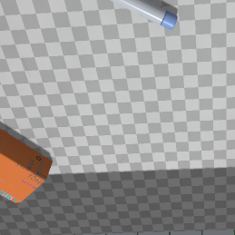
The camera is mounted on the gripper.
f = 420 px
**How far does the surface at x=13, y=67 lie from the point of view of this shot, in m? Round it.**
approximately 0.41 metres

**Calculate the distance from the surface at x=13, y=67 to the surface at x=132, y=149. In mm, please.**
approximately 139 millimetres

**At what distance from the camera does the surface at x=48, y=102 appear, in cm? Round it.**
approximately 42 centimetres

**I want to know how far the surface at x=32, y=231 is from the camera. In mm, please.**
approximately 550 millimetres

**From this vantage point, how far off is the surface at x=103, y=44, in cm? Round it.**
approximately 38 centimetres

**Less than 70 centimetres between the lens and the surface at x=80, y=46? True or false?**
true

